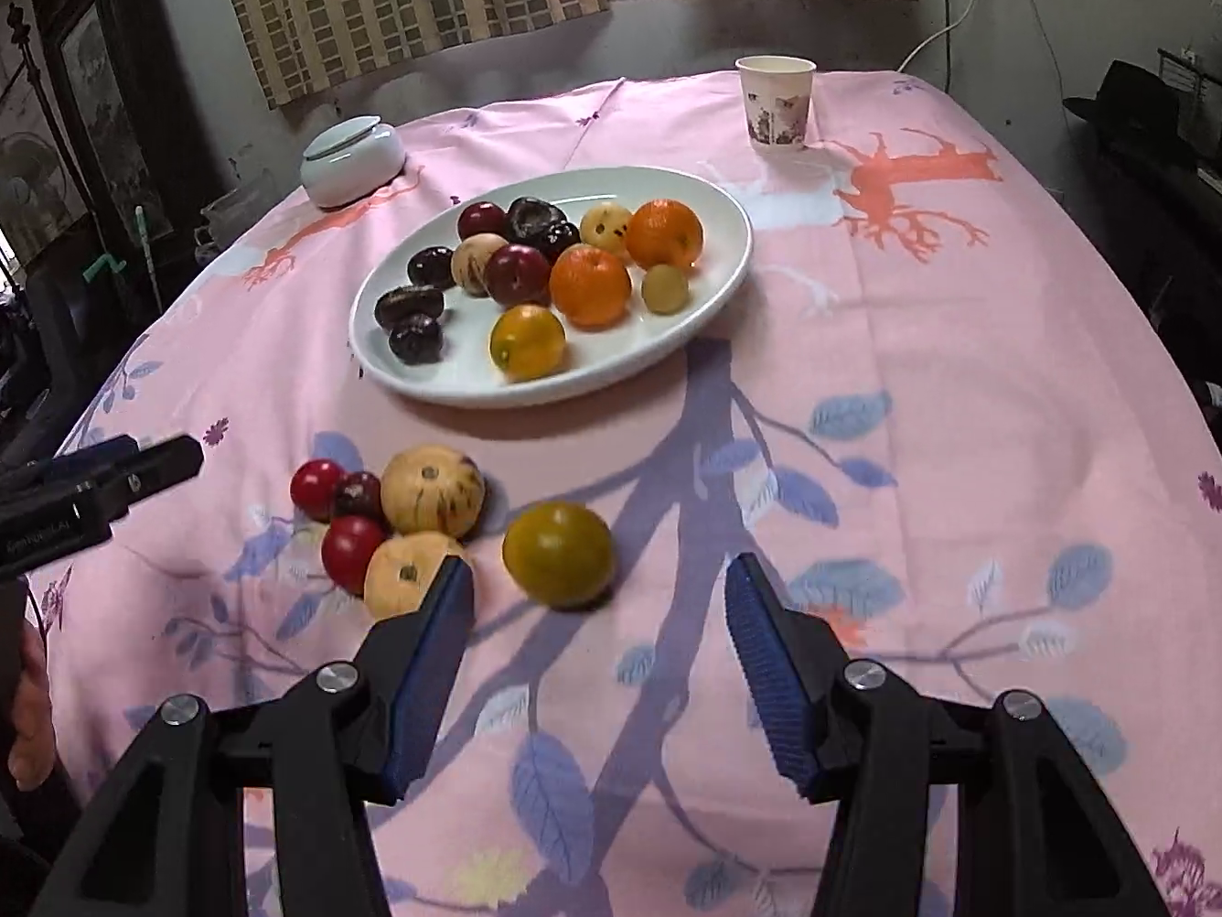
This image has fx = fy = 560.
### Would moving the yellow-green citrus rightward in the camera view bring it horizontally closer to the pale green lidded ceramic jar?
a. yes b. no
b. no

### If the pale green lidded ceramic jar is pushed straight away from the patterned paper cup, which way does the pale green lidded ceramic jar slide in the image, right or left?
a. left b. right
a. left

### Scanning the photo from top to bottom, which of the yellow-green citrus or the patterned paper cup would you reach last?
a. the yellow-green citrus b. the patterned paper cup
a. the yellow-green citrus

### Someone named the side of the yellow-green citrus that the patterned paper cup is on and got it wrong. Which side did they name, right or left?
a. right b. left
b. left

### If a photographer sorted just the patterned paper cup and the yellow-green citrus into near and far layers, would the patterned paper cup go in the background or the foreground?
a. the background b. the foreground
a. the background

